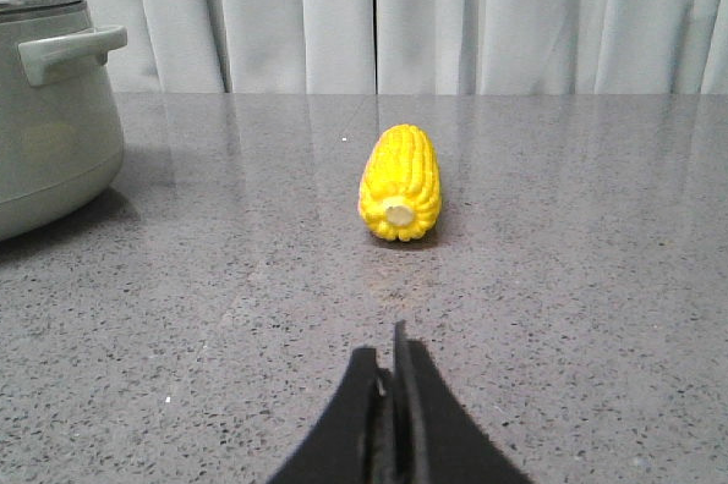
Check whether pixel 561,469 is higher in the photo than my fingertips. No.
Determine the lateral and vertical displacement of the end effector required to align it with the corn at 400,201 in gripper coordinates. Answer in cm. You'd move 0.8cm to the right and 3.8cm down.
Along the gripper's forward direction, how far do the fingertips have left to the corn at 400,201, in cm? Around 23.7cm to go.
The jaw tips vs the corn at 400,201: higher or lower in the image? In the image, the jaw tips appear lower than the corn at 400,201.
